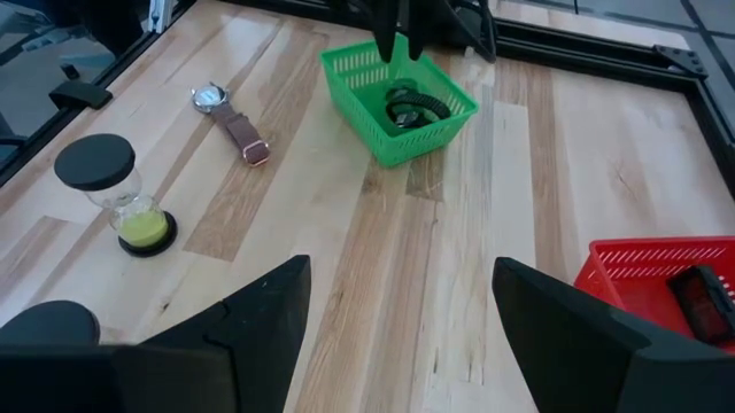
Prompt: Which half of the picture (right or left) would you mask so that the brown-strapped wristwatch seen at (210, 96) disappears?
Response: Left.

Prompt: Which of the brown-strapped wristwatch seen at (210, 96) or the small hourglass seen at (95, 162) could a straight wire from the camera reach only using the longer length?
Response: The brown-strapped wristwatch.

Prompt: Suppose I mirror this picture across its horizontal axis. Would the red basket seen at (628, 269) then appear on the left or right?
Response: Right.

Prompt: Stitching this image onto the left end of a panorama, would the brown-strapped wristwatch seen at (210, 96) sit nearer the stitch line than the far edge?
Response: No.

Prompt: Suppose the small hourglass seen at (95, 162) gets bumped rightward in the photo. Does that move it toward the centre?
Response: Yes.

